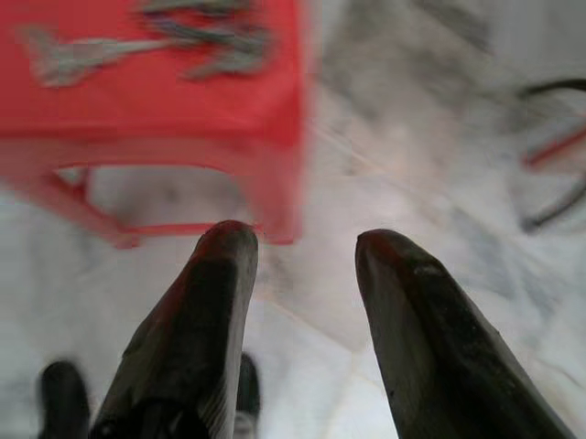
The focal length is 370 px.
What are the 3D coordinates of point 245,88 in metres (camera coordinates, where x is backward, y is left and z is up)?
(-0.229, 0.027, 0.078)

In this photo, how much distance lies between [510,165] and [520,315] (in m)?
0.328

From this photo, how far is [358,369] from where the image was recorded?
64.5 cm

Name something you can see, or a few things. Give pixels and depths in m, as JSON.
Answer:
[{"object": "red seat", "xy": [147, 91], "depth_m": 0.227}]

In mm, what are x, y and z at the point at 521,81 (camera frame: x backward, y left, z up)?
(-835, -533, 303)

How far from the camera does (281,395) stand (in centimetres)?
62.8

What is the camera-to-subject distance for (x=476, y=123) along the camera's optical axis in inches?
32.28

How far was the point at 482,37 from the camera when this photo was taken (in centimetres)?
83.7

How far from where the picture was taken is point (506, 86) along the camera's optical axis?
0.832 m

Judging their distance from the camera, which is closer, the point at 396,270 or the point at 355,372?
the point at 396,270

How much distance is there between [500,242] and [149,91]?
72.8 centimetres

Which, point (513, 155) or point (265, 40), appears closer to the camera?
point (265, 40)

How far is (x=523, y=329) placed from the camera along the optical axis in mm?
679

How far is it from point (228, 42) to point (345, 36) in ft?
2.238

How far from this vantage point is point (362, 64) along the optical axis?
31.96 inches

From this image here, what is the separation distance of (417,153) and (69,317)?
73.7cm

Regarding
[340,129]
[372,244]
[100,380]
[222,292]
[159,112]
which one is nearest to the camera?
[222,292]

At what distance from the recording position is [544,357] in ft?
2.213
